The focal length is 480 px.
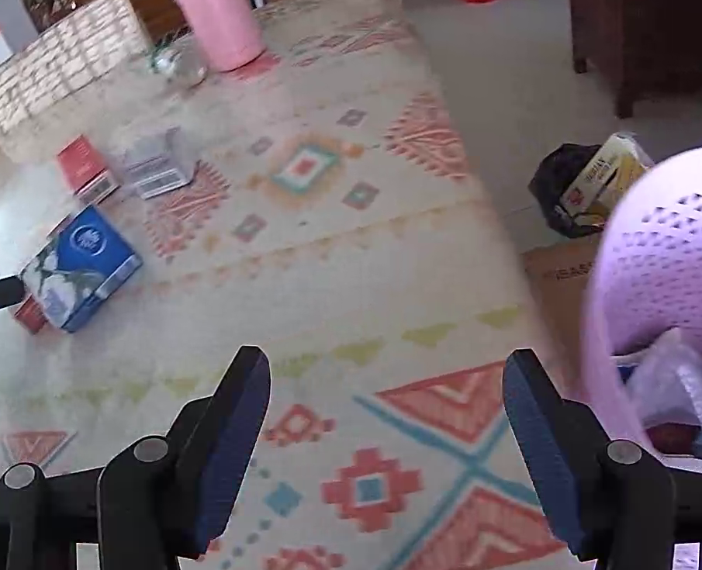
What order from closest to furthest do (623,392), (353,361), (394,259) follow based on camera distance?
1. (623,392)
2. (353,361)
3. (394,259)

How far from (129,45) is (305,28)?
42.9 cm

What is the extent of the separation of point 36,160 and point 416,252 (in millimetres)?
572

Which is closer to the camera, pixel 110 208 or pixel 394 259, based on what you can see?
pixel 394 259

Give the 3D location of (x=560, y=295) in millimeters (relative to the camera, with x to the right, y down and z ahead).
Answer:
(213, 14, 454)

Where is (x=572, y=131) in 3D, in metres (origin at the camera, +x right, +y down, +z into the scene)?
(0.719, -0.488, 1.367)

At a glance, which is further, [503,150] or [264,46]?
[503,150]

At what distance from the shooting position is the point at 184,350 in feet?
0.800

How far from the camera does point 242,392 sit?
0.325 ft

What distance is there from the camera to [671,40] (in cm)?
109.6

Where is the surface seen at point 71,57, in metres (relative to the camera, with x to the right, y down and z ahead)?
(-0.531, -0.403, 0.701)

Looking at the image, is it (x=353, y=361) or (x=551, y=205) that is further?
(x=551, y=205)

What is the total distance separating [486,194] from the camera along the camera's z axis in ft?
0.827

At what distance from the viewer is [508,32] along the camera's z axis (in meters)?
1.893

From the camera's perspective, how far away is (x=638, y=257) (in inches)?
8.80

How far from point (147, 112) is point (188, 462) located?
499 millimetres

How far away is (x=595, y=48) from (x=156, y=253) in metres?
1.595

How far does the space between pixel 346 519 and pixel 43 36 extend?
0.943 meters

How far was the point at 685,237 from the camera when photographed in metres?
0.226

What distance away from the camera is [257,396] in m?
0.107

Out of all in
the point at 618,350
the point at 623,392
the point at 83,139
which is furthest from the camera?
the point at 83,139

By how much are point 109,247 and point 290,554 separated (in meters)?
0.217

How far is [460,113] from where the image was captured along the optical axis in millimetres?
1597
